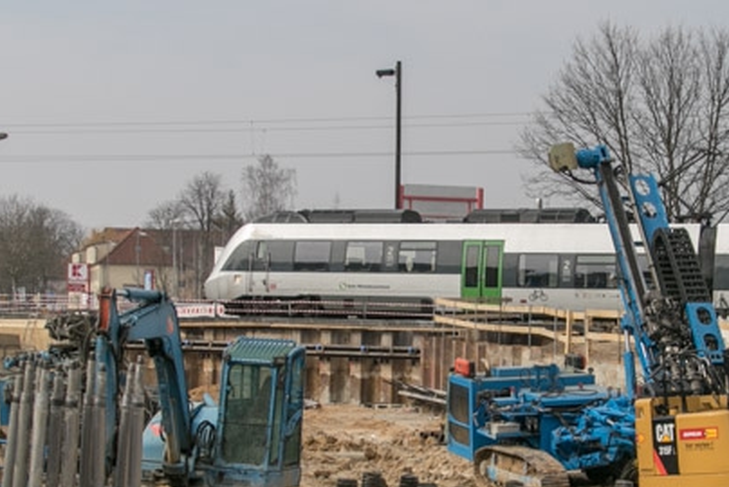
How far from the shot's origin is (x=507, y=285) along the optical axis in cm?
4755

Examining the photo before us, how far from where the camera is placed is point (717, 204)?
54.7 m

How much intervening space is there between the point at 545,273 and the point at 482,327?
770cm

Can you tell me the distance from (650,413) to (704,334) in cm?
114

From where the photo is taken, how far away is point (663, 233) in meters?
18.0

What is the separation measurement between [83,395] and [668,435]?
6660 millimetres

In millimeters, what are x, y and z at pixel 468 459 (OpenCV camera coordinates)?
(1547, 3216, 24011)

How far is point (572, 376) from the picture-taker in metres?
24.1

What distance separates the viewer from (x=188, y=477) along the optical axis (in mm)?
18296

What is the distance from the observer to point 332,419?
121 feet

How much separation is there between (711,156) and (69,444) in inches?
1749

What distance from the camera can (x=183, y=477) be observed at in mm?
18299

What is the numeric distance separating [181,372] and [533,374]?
7066 millimetres

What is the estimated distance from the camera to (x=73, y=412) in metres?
12.3

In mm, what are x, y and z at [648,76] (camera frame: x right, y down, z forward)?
(9614, -5628, 54893)

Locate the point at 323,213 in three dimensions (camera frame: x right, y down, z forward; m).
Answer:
(-1.28, -0.93, 51.94)

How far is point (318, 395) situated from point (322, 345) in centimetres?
168

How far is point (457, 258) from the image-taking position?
4864 cm
